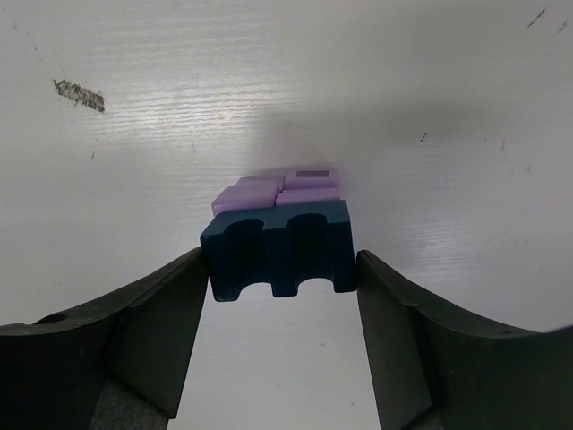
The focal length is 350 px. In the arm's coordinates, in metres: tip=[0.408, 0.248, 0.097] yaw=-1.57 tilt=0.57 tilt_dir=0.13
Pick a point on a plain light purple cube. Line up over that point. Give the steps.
Plain light purple cube: pixel (297, 179)
Going straight down, the gripper lands at: (280, 257)
Error right in the picture ≈ 0.004 m
Error up in the picture ≈ 0.024 m
Picture right, in the arm's axes = (cos(yaw), sin(yaw)) = (cos(-1.57), sin(-1.57)) = (0.001, -1.000)
Picture up, in the arm's axes = (-sin(yaw), cos(yaw)) = (1.000, 0.001)
Move = error right × picture right + error up × picture up = 0.004 × (0.001, -1.000) + 0.024 × (1.000, 0.001) = (0.024, -0.004) m
New position = tip + move = (0.408, 0.248) + (0.024, -0.004) = (0.432, 0.244) m
Length of the move = √(0.024² + (-0.004)²) = 0.024 m
Lined up to begin with (within 0.02 m)? 0.024 ≥ 0.02, so no
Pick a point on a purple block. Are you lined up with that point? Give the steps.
Purple block: pixel (309, 194)
Going straight down, the gripper lands at: (280, 257)
Error right in the picture ≈ 0.011 m
Error up in the picture ≈ 0.021 m
Picture right, in the arm's axes = (cos(yaw), sin(yaw)) = (cos(-1.57), sin(-1.57)) = (0.001, -1.000)
Picture up, in the arm's axes = (-sin(yaw), cos(yaw)) = (1.000, 0.001)
Move = error right × picture right + error up × picture up = 0.011 × (0.001, -1.000) + 0.021 × (1.000, 0.001) = (0.021, -0.011) m
New position = tip + move = (0.408, 0.248) + (0.021, -0.011) = (0.429, 0.237) m
Length of the move = √(0.021² + (-0.011)²) = 0.024 m
Lined up (within 0.02 m)? 0.024 ≥ 0.02, so no
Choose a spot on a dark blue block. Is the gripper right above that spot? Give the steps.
Dark blue block: pixel (283, 246)
Going straight down, the gripper lands at: (280, 257)
Error right in the picture ≈ 0.003 m
Error up in the picture ≈ 0.010 m
Picture right, in the arm's axes = (cos(yaw), sin(yaw)) = (cos(-1.57), sin(-1.57)) = (0.001, -1.000)
Picture up, in the arm's axes = (-sin(yaw), cos(yaw)) = (1.000, 0.001)
Move = error right × picture right + error up × picture up = 0.003 × (0.001, -1.000) + 0.010 × (1.000, 0.001) = (0.010, -0.003) m
New position = tip + move = (0.408, 0.248) + (0.010, -0.003) = (0.418, 0.245) m
Length of the move = √(0.010² + (-0.003)²) = 0.010 m
Lined up (within 0.02 m)? 0.010 < 0.02, so yes
